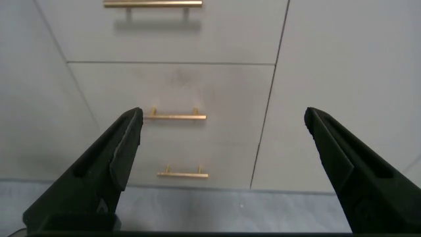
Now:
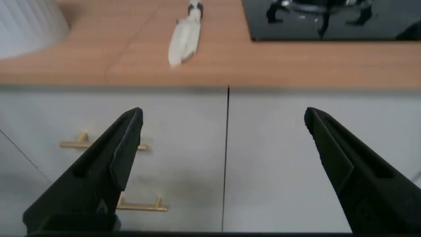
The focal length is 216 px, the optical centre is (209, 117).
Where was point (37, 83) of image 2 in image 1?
out of view
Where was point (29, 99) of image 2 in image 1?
out of view
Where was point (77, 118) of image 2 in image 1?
out of view
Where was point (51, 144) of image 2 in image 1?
[87, 24]
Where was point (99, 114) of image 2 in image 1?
out of view
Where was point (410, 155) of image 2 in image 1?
out of view
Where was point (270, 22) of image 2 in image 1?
out of view
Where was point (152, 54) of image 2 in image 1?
out of view
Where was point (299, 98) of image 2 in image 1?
out of view
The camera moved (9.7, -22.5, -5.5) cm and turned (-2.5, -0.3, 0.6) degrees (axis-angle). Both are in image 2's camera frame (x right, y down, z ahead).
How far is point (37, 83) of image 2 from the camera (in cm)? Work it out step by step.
Match in image 1: out of view, so can't triangulate
Depth ≈ 28.4 cm
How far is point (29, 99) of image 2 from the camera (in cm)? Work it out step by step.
Match in image 1: out of view, so can't triangulate
Depth ≈ 32.5 cm
